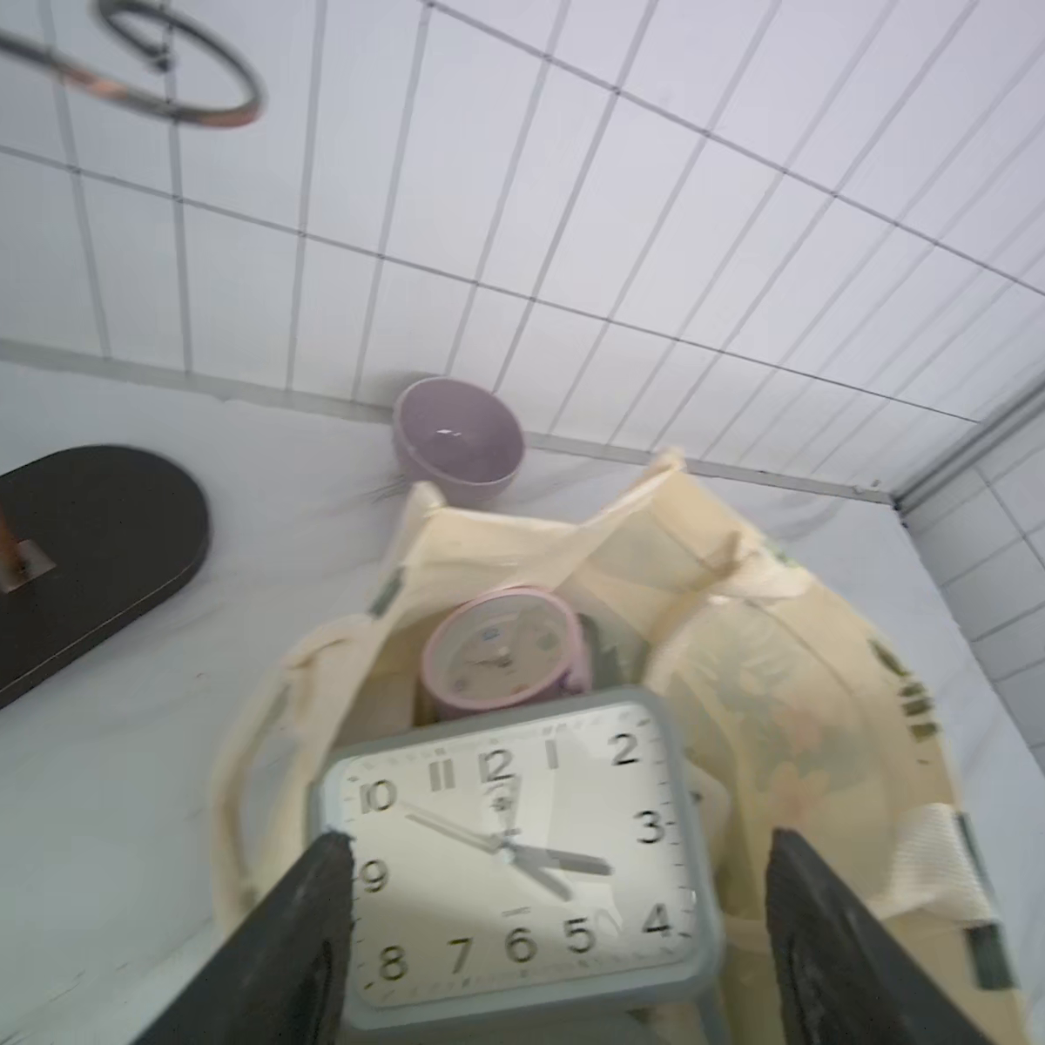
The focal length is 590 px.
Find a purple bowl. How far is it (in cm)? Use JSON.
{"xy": [456, 429], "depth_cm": 54.2}
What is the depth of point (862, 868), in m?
0.238
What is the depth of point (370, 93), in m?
0.384
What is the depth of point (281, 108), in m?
0.381
